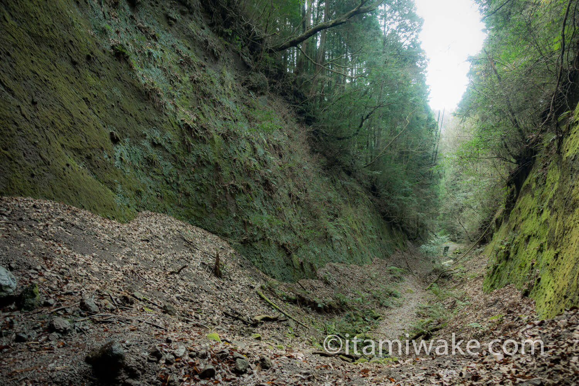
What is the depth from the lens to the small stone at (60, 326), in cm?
303.1
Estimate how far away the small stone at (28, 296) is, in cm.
313.1
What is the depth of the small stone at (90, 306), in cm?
351.8
